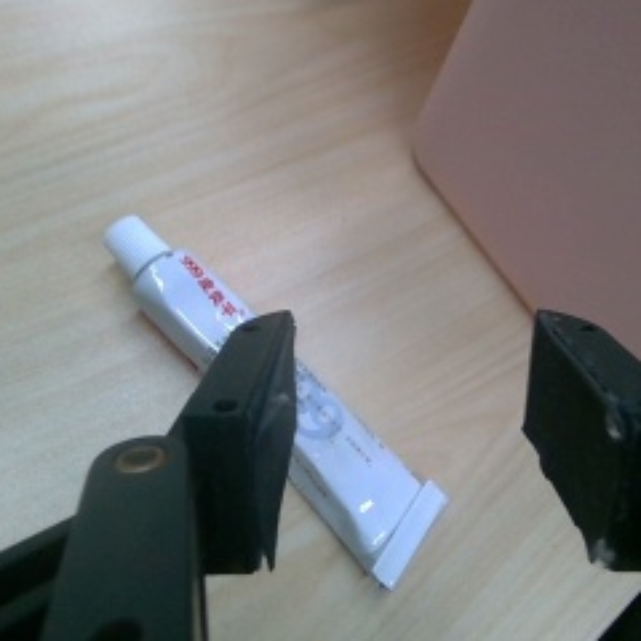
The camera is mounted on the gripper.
Left/right direction to push the small white ointment tube located at (380, 508) to the white cap located at (132, 241): left.
Vertical direction of the white cap located at (132, 241) from the small white ointment tube located at (380, 508) in the frame: up
